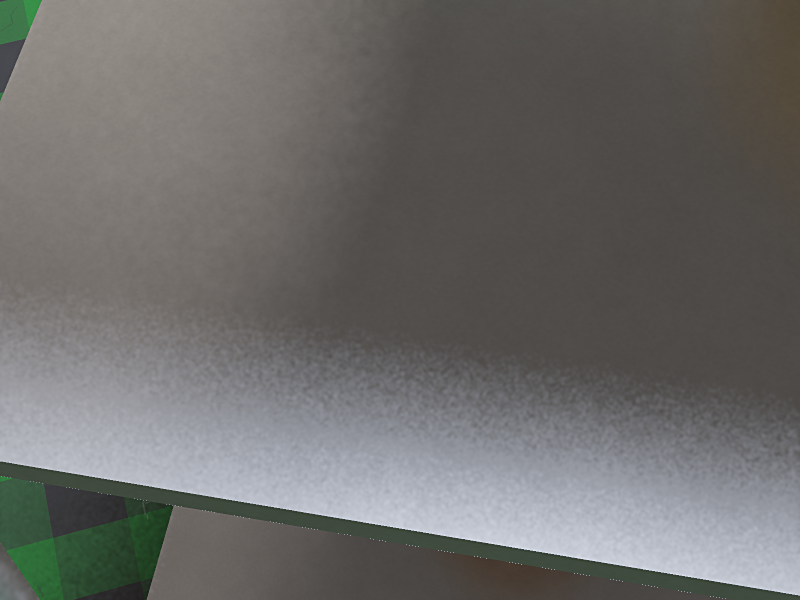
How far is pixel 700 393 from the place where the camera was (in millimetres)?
218

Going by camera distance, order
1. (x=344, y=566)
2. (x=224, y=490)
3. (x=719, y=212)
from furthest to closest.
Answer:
(x=344, y=566)
(x=719, y=212)
(x=224, y=490)

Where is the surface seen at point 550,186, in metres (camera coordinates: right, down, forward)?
(0.024, -0.018, 0.238)

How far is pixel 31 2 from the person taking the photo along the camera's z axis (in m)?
0.510

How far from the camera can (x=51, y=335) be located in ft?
0.743

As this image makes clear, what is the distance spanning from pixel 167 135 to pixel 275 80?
2.1 centimetres

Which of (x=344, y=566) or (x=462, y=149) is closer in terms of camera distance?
(x=462, y=149)

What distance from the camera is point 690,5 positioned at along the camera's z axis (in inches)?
10.12

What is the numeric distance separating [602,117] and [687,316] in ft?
0.130

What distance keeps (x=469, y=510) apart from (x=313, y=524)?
0.023 metres

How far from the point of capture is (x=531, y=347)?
0.223m

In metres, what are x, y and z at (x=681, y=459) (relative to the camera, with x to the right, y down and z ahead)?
(0.040, 0.023, 0.213)

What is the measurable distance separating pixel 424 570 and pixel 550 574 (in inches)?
1.31

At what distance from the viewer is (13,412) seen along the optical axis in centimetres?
22.0

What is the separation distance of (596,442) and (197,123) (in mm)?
86

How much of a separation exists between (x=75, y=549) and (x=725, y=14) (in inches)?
9.44

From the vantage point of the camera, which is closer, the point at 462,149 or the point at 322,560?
the point at 462,149

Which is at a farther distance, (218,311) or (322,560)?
(322,560)

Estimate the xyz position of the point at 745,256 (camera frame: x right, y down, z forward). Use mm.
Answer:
(54, -7, 230)

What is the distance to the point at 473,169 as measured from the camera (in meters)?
0.240

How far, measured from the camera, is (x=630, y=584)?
39.1 centimetres

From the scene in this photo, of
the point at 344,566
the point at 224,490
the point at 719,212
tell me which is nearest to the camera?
the point at 224,490

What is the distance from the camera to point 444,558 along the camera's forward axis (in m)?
0.396
